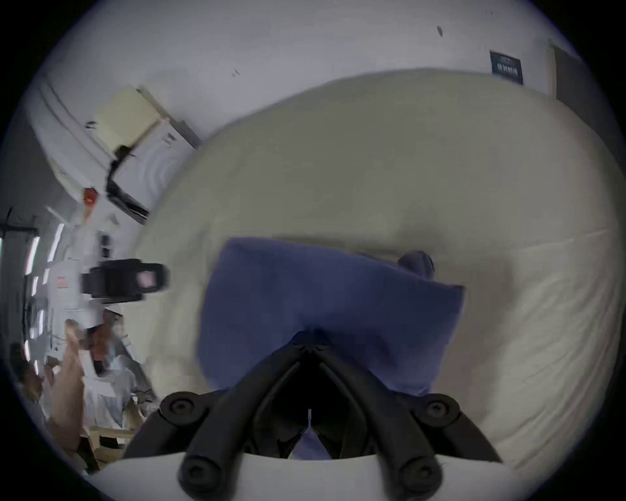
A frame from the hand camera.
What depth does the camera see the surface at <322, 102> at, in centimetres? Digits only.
40.2
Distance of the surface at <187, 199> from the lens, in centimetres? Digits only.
46.7
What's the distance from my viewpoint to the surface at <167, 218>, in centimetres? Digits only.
50.1
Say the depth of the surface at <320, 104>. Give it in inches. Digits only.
15.7
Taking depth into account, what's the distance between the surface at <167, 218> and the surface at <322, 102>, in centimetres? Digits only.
61.1
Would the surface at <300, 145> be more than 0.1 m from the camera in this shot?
Yep
